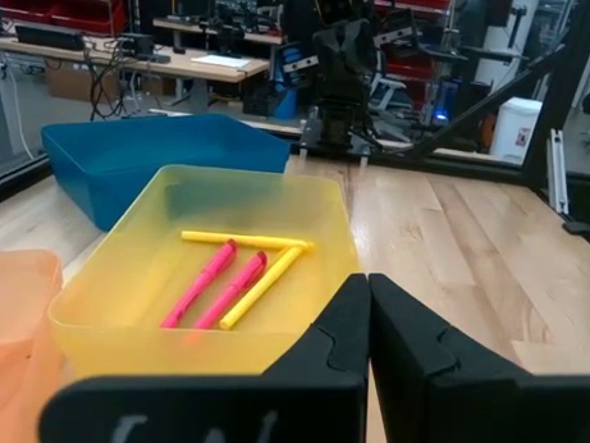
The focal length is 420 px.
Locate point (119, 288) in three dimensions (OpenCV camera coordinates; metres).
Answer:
(-0.136, 0.053, 0.335)

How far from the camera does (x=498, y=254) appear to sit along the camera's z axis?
48.1 centimetres

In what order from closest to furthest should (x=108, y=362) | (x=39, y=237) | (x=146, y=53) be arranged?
(x=108, y=362), (x=39, y=237), (x=146, y=53)

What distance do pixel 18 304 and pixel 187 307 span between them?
11.2cm

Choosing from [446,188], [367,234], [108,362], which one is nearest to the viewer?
[108,362]

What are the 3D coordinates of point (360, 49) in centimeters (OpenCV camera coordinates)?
(8.3, -21.8, 51.8)

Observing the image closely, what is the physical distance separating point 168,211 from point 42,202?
0.521ft

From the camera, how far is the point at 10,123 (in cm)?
272.5

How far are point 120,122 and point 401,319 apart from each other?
1.928ft

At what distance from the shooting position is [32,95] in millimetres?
4033

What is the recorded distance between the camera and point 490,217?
22.82 inches

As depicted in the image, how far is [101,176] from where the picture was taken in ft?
1.367

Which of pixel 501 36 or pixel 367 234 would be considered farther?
pixel 501 36

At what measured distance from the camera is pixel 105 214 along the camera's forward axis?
0.443 meters

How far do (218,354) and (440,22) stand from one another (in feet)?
16.049

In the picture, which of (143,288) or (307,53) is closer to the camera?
(143,288)

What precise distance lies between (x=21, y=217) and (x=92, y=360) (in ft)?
0.962

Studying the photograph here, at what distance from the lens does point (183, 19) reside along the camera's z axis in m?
4.744

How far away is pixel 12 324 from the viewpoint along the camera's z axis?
30.4 cm

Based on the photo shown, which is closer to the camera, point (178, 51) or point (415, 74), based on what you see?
point (178, 51)

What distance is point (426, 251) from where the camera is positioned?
1.547 feet

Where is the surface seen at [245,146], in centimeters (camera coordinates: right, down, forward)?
(-7.4, -11.4, 64.0)

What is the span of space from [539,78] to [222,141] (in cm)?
52.8
